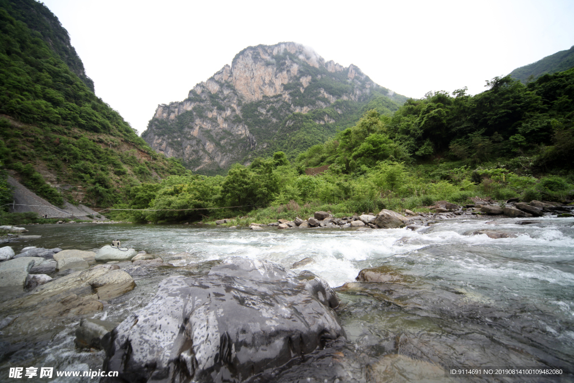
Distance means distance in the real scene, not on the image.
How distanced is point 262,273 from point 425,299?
250cm

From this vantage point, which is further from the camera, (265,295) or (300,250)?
(300,250)

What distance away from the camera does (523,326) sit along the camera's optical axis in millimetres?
2328

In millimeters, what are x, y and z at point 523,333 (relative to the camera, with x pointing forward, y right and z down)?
(2199, 2555, 1536)

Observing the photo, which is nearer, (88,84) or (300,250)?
(300,250)

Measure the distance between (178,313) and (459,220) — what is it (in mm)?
13262

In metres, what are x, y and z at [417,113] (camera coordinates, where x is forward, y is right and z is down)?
(32.69, 20.90, -12.49)

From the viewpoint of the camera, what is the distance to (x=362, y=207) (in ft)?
51.8

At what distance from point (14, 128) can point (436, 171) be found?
221 feet

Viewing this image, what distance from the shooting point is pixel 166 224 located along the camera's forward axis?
2356 cm

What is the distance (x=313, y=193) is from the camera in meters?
20.2

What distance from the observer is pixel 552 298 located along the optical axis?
9.25 ft

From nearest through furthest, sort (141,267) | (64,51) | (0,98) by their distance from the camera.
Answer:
(141,267) → (0,98) → (64,51)

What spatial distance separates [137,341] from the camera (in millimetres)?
1747

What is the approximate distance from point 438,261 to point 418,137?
2947 centimetres

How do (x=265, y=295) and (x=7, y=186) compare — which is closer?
(x=265, y=295)

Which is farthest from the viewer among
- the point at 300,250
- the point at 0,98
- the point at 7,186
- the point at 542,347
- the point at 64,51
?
the point at 64,51

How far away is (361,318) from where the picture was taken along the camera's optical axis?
2725 mm

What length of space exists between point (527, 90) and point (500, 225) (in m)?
27.5

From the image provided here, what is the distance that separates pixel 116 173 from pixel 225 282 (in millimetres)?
58339

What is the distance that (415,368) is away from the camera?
1.86 metres

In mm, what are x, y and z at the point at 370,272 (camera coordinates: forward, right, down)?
(4168, 1713, 1650)

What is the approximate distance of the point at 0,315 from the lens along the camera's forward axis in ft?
10.3
